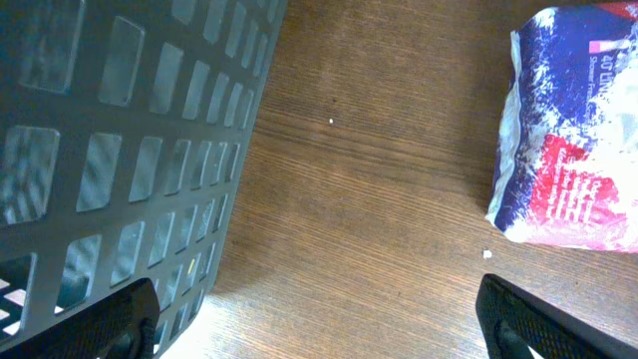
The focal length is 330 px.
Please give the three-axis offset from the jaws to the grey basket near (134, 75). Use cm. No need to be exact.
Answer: Left 6 cm, up 6 cm and forward 5 cm.
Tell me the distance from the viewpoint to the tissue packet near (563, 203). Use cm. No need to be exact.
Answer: 17 cm.
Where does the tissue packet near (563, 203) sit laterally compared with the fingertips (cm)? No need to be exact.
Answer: Right 13 cm.
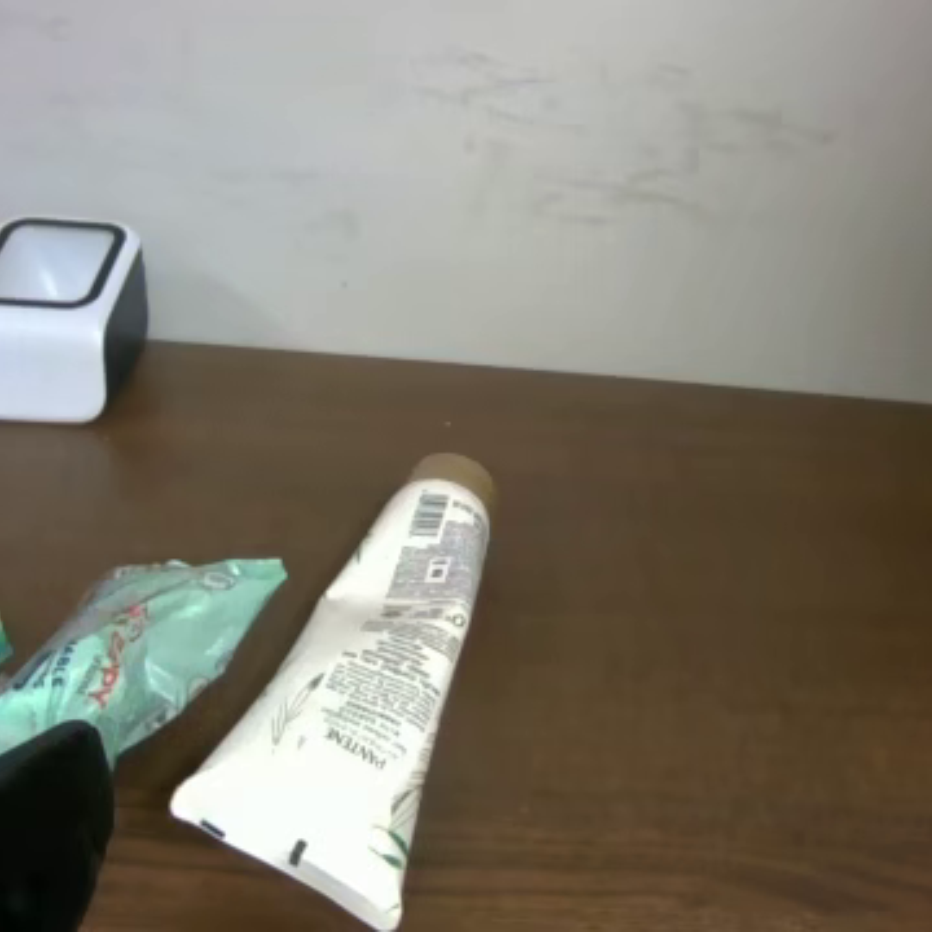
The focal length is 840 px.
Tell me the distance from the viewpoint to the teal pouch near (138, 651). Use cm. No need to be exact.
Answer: 28 cm.
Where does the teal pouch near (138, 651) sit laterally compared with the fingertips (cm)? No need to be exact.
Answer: Left 13 cm.
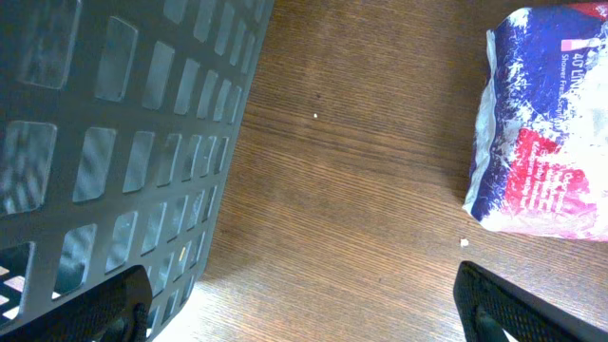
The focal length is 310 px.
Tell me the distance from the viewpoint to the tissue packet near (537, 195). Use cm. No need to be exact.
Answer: 17 cm.
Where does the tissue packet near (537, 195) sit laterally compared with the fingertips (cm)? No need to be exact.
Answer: Right 13 cm.
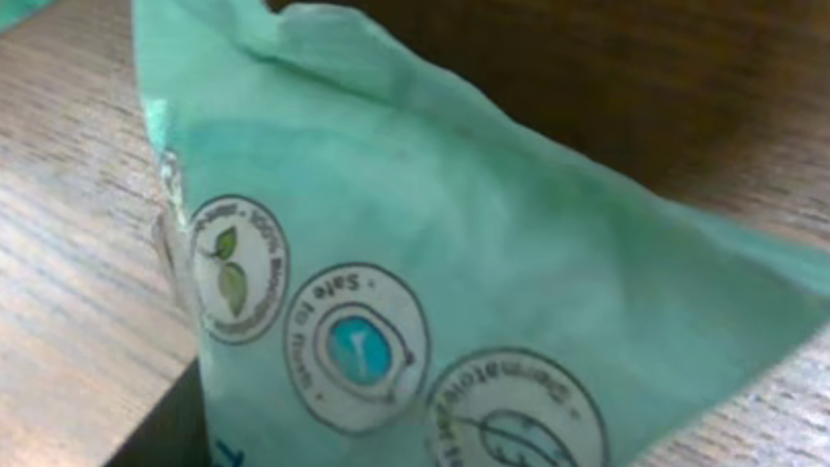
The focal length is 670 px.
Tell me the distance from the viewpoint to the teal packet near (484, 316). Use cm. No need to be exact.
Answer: 6 cm.
